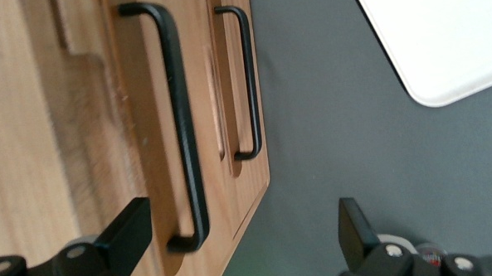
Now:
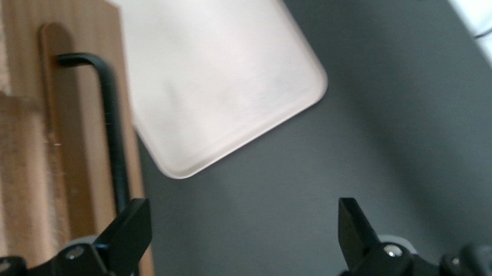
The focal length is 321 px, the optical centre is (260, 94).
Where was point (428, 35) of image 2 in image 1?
out of view
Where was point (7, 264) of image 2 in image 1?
on the gripper
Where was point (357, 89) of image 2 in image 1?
out of view
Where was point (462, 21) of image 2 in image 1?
out of view
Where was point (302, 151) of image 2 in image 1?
out of view
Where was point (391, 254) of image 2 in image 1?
on the gripper
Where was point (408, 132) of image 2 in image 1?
out of view
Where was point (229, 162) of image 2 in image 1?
out of view
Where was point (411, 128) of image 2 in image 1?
out of view
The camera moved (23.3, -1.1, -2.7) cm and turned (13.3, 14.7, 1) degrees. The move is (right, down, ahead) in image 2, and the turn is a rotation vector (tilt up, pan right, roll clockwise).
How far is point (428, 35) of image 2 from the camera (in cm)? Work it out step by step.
Match in image 1: out of view, so can't triangulate
Depth: about 45.7 cm
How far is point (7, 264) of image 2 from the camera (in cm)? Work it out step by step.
Match in image 1: it moves with the camera, so can't triangulate
Depth: about 9.2 cm
